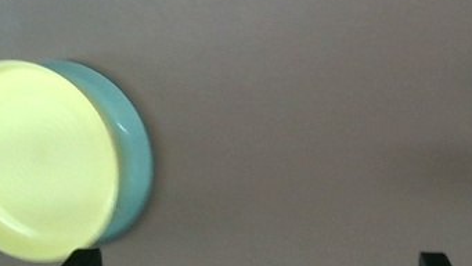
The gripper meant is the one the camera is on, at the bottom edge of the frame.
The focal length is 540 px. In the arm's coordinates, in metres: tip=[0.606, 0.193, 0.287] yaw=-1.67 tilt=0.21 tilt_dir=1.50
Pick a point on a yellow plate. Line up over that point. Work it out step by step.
Yellow plate: at (26, 151)
Spot straight below the gripper: (360, 99)
Gap right in the image ≈ -0.299 m
Gap up in the image ≈ -0.052 m
Image right, in the arm's axes = (cos(yaw), sin(yaw)) = (cos(-1.67), sin(-1.67)) = (-0.099, -0.995)
Image up, in the arm's axes = (-sin(yaw), cos(yaw)) = (0.995, -0.099)
Move = gap right × image right + gap up × image up = -0.299 × (-0.099, -0.995) + (-0.052) × (0.995, -0.099) = (-0.022, 0.303) m
Goal = tip + move = (0.606, 0.193) + (-0.022, 0.303) = (0.584, 0.496) m
Length of the move = √((-0.022)² + 0.303²) = 0.304 m
Lined up already (within 0.02 m)? 0.304 ≥ 0.02, so no
